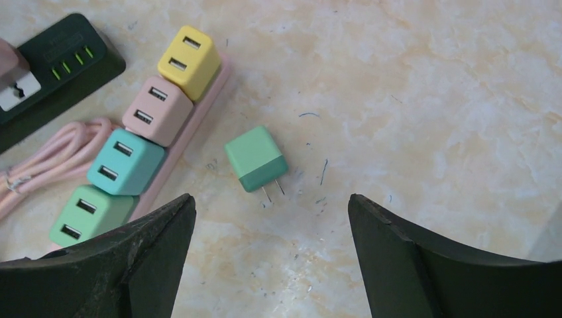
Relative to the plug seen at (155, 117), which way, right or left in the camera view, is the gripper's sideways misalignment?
right
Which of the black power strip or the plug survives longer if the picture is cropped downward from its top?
the plug
